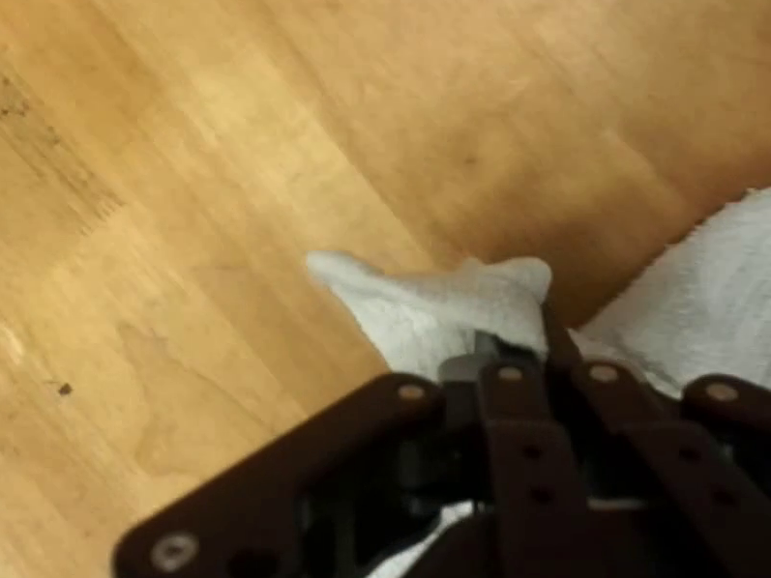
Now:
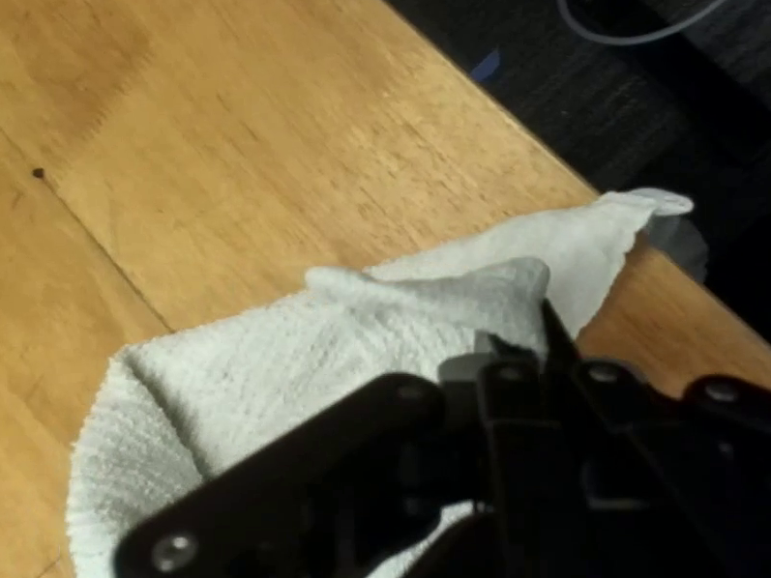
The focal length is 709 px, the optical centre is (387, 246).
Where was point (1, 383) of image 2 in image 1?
[618, 150]
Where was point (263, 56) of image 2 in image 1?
out of view
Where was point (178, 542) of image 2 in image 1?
on the gripper
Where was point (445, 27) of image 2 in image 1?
out of view
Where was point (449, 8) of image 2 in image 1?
out of view
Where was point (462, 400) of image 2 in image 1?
on the gripper
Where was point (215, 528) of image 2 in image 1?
on the gripper
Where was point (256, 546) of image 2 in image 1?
on the gripper
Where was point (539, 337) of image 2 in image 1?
on the gripper
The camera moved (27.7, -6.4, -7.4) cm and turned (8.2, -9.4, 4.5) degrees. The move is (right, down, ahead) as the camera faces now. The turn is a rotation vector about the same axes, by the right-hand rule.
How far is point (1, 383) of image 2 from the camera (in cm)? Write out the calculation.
Same point in image 1: (618, 150)
Lens distortion: small
With the camera's turn undone = (618, 150) rotated by (-8.2, 9.4, -4.5) degrees = (747, 225)
Parallax in x = 747 - 1 = 746 px
Pixels from centre = 747 - 387 = 360 px
Depth = (focal length * move right - pixels from centre * move ahead) / parallax = (709 * 27.7 - 360 * (-7.4)) / 746 = (19639.3 - (-2664)) / 746 = 22303.3 / 746 = 29.9 cm
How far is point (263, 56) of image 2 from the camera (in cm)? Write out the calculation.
Same point in image 1: out of view, so can't triangulate
Estimated depth ~ 26.0 cm
